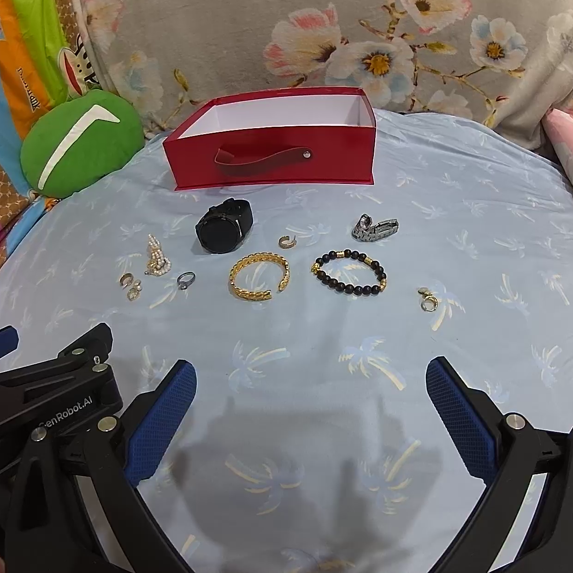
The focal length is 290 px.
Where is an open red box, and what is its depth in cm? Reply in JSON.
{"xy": [274, 161], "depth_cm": 36.7}
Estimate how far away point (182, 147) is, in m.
0.37
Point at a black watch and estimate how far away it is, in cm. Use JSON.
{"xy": [223, 232], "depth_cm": 28.9}
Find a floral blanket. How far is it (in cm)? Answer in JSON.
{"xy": [357, 38], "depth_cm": 45.9}
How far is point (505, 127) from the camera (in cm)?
54.2
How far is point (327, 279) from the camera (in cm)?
26.4
